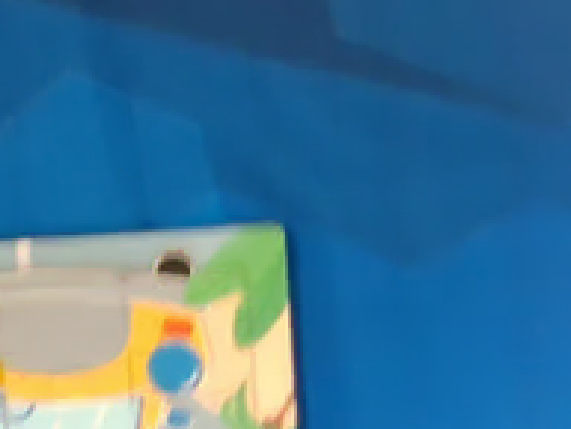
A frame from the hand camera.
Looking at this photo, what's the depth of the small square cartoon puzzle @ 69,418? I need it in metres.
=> 0.435 metres
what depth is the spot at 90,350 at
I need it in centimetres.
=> 43.3 centimetres
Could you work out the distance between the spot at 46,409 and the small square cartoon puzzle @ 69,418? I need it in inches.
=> 0.3 inches
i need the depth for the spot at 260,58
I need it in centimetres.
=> 43.1 centimetres
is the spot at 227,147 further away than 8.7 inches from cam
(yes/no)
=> Yes
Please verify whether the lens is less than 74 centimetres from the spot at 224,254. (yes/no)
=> Yes
